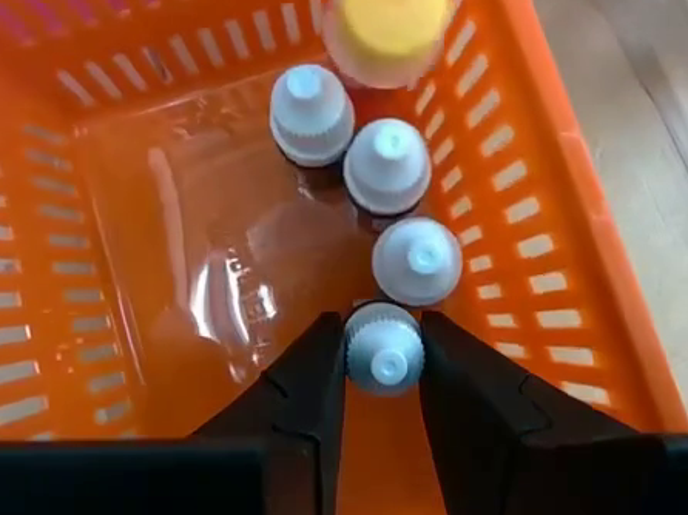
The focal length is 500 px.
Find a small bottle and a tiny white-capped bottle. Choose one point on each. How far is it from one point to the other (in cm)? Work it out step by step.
Small bottle: at (415, 249), depth ≈ 8.9 cm
Tiny white-capped bottle: at (387, 164), depth ≈ 9.0 cm
Difference in the image plane ≈ 1.6 cm
Depth difference = 9.0 - 8.9 = 0.1 cm
Distance = √(difference in the image plane² + depth difference²) = √(1.6² + 0.1²) = 1.6 cm
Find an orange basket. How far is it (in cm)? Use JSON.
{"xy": [107, 253], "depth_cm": 13.1}
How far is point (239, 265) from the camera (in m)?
0.130
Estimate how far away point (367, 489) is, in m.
0.125
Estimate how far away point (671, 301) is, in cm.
13.0
